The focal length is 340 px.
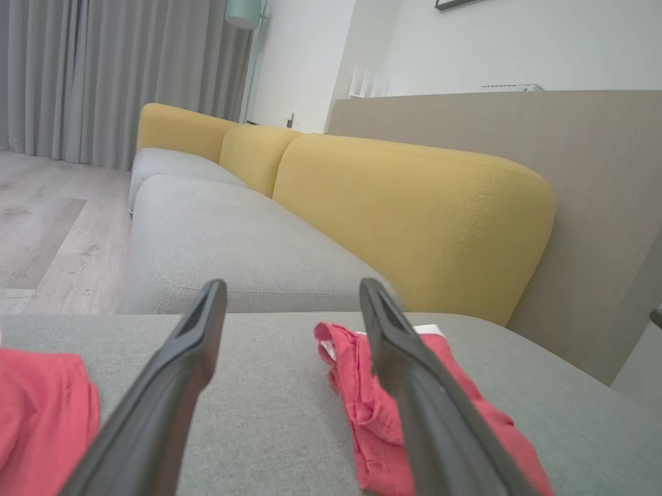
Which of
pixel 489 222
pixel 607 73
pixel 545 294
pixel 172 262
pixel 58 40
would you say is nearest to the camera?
pixel 172 262

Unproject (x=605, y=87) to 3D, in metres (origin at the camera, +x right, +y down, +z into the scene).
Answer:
(0.803, -0.473, 1.068)

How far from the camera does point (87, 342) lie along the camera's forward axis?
277 millimetres

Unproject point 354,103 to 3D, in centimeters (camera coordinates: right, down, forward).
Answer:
(11.1, -71.1, 171.4)

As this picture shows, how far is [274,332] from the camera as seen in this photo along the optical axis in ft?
1.256

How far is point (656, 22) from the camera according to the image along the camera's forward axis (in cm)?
96.9

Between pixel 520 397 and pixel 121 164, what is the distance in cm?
358.2

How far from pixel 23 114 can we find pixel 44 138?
0.233 meters

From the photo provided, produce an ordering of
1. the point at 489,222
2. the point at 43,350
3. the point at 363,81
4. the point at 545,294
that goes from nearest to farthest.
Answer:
the point at 43,350
the point at 489,222
the point at 545,294
the point at 363,81

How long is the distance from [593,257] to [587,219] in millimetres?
91

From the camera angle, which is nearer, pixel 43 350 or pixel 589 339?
pixel 43 350

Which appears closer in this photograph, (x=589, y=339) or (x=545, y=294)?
(x=589, y=339)

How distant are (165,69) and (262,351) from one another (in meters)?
3.485

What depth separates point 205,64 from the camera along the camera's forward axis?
3136 millimetres

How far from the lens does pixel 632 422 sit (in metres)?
0.431

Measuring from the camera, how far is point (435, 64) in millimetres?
1647

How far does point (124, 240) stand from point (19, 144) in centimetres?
225.2

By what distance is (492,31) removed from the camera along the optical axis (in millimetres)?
1414

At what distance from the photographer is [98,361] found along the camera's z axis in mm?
254

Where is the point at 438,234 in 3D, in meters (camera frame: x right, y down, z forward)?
(0.240, -0.029, 0.793)

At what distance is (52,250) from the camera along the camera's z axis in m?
1.167

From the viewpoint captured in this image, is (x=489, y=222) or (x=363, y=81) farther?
(x=363, y=81)

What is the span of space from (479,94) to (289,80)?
5.292ft
